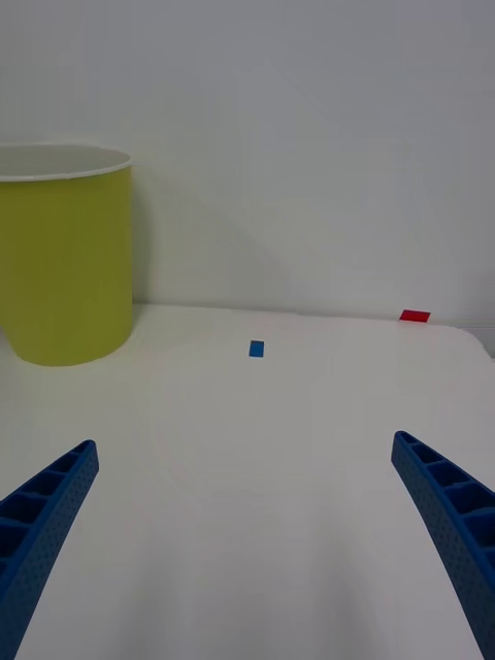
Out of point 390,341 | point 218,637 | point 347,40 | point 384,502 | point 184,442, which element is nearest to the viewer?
point 218,637

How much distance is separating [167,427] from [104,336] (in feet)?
0.509

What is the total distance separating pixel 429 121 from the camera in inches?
19.21

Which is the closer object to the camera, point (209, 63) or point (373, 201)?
point (209, 63)

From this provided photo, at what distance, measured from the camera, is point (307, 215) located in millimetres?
559

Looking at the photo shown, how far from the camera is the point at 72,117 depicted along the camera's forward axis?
500 mm

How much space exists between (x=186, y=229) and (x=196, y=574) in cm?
43.1

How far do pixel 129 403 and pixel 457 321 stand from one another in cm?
51.7

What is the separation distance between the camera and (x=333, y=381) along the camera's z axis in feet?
1.662

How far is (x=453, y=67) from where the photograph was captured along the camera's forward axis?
18.02 inches

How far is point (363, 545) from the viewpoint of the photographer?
0.327 meters

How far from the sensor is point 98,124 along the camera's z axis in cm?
50.4

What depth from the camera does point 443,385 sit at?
0.512 metres

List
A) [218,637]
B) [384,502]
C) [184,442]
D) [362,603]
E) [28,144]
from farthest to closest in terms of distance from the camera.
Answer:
[28,144]
[184,442]
[384,502]
[362,603]
[218,637]

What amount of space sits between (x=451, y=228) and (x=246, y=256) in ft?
0.948

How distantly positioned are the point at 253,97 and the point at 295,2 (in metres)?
0.100

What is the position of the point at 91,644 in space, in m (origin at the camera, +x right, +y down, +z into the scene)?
(-0.099, 0.202, 0.260)

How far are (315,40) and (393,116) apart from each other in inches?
4.96

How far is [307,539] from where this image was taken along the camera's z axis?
329mm

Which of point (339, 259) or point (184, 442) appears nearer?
point (184, 442)

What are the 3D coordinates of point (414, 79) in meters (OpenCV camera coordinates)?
(0.198, -0.294, 0.465)

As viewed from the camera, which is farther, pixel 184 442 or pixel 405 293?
pixel 405 293

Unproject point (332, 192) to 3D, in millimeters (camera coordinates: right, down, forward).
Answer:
(119, -188, 541)
